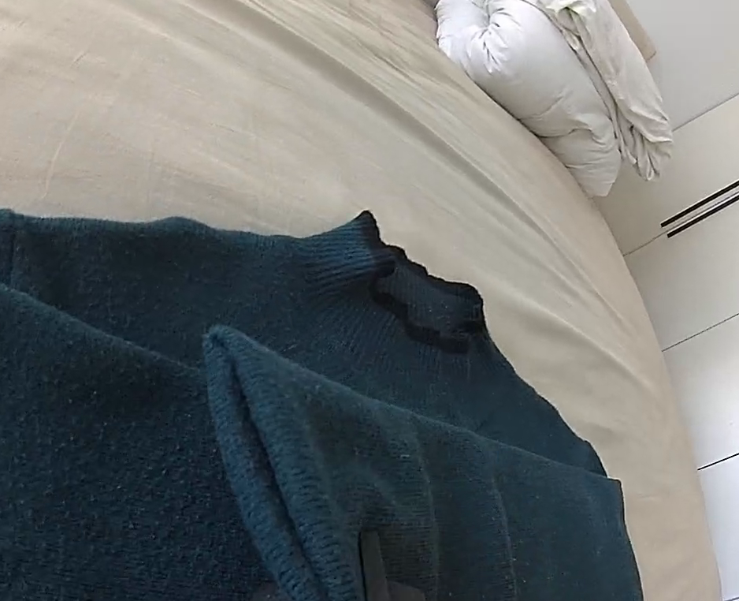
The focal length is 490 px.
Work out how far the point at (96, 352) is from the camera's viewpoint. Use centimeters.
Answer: approximately 11.8 centimeters
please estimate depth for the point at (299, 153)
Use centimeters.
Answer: approximately 28.0 centimeters
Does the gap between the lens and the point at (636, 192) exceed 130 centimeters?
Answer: yes
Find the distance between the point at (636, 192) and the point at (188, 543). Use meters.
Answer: approximately 2.297 meters
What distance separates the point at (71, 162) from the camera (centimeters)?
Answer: approximately 16.1 centimeters
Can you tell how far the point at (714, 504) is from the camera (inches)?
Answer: approximately 48.2 inches
